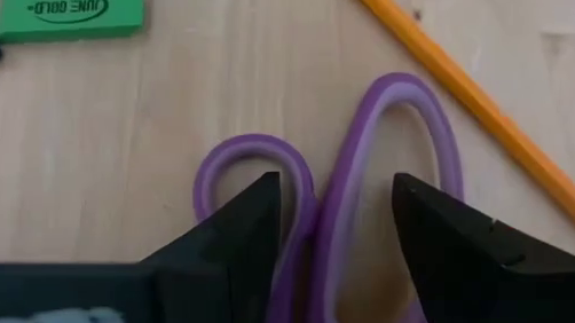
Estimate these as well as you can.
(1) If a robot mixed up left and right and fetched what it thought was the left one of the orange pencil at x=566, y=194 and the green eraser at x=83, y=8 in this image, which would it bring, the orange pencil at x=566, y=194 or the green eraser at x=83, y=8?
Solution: the orange pencil
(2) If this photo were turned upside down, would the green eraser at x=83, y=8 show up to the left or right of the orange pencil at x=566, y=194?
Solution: right
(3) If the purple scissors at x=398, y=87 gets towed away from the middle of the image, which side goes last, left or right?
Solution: left
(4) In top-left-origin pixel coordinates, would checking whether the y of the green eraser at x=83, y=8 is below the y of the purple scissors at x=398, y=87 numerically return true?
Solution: yes
